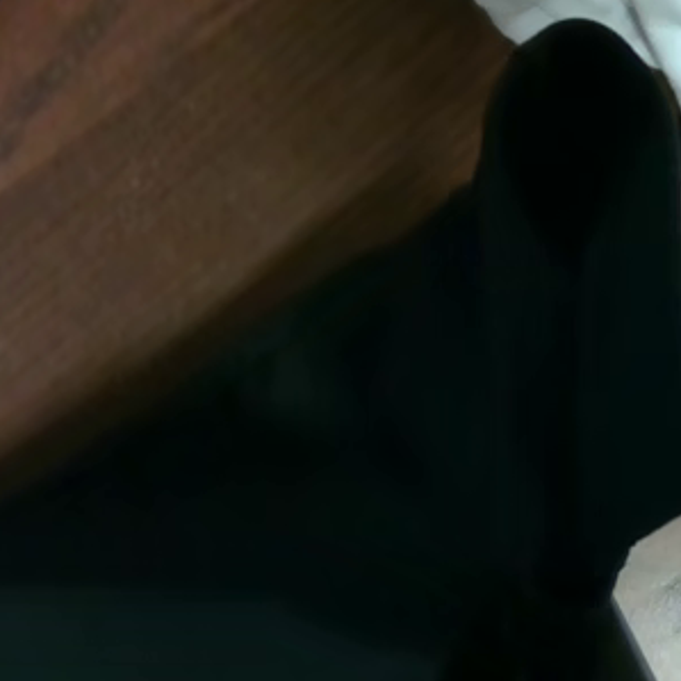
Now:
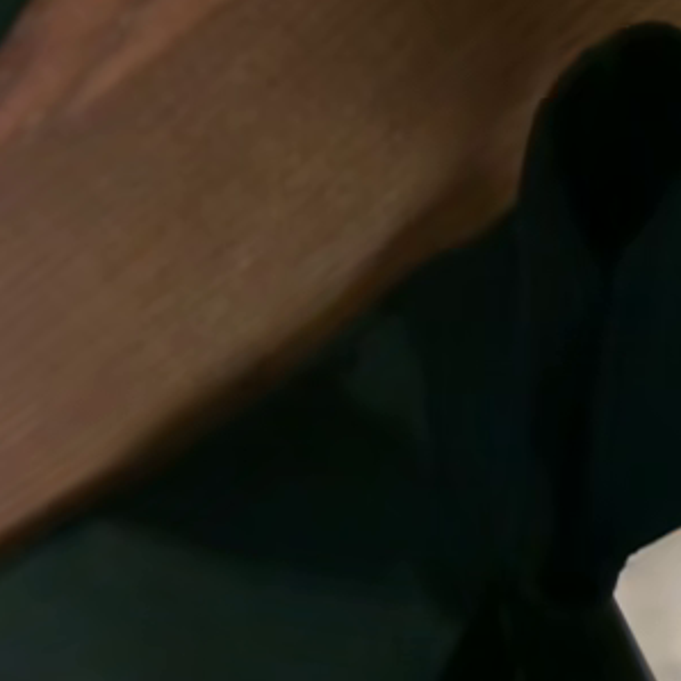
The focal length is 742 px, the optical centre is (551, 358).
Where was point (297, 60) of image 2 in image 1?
[194, 168]
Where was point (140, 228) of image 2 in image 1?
[31, 341]
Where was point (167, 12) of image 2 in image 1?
[56, 121]
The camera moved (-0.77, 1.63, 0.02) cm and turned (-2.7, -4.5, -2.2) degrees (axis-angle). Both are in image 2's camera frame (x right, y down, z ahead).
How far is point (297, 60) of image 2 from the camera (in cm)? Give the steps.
In image 1: (194, 168)
Lens distortion: small
Corrected for the turn = (194, 168) rotated by (2.7, 4.5, 2.2) degrees = (267, 125)
Disparity in y = 125 − 60 = 65 px
Pixels from centre = 125 − 358 = -233 px
Depth = (focal length × move down − pixels from centre × move ahead) ÷ disparity = (742 × 1.63 − (-233) × 0.02) ÷ 65 = (1209.46 − (-4.66)) ÷ 65 = 1214.12 ÷ 65 = 18.7 cm
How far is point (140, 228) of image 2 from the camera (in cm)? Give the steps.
In image 1: (31, 341)
Lens distortion: small
Corrected for the turn = (31, 341) rotated by (2.7, 4.5, 2.2) degrees = (114, 290)
Disparity in y = 290 − 228 = 62 px
Pixels from centre = 290 − 358 = -68 px
Depth = (focal length × move down − pixels from centre × move ahead) ÷ disparity = (742 × 1.63 − (-68) × 0.02) ÷ 62 = (1209.46 − (-1.36)) ÷ 62 = 1210.82 ÷ 62 = 19.5 cm
